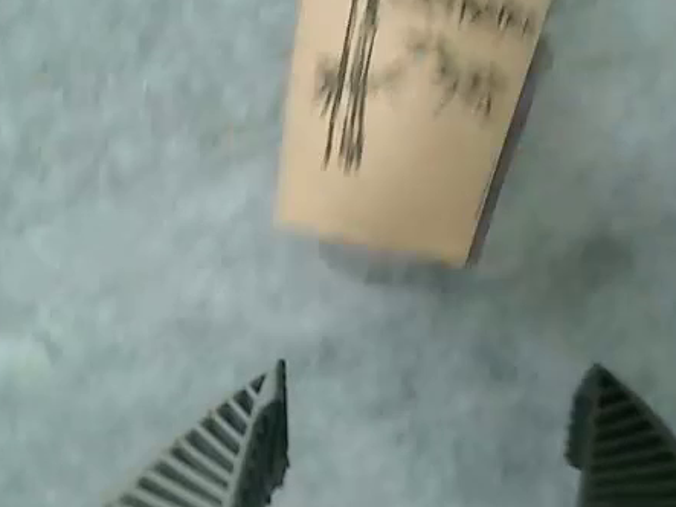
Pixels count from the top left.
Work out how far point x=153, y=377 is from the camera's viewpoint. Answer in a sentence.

The estimated depth of point x=153, y=377 from the camera is 22.3 cm.

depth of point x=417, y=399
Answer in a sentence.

Along the camera's viewing axis, point x=417, y=399 is 20.5 cm out.

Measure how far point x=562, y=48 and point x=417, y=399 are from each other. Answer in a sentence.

The distance of point x=562, y=48 from point x=417, y=399 is about 11.5 cm.

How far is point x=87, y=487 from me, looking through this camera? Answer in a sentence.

Point x=87, y=487 sits 22.3 cm from the camera.

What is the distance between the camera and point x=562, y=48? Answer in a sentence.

The distance between the lens and point x=562, y=48 is 21.2 cm.

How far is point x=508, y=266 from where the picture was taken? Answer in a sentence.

The image puts point x=508, y=266 at a depth of 20.5 cm.

